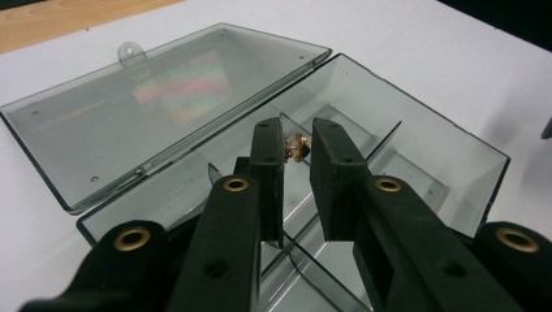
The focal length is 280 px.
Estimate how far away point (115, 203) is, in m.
0.111
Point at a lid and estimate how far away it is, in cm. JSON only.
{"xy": [102, 129], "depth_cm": 18.4}
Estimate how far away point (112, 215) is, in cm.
11.3
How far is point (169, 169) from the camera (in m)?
0.127
